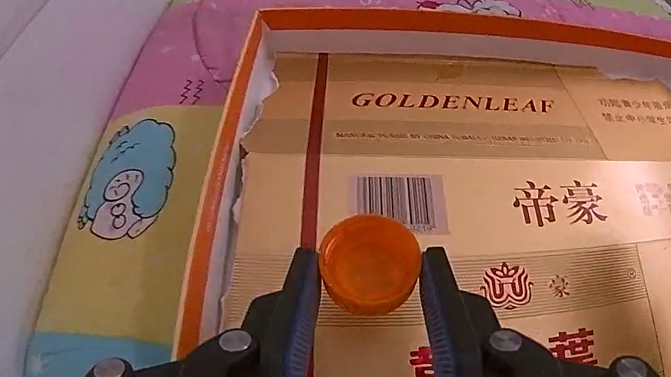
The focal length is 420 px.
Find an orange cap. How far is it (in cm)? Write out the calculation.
Location: (370, 258)
Edges: (369, 215), (369, 315)
Size in the image = 315 - 215 = 100 px
Physical size: about 2.9 cm
Distance = focal length * physical size / size in the image = 420 * 2.9 / 100 = 12.2 cm
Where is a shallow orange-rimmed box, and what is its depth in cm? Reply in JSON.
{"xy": [340, 31], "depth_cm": 23.7}
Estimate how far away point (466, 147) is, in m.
0.201
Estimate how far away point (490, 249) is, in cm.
16.5
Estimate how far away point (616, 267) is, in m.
0.161
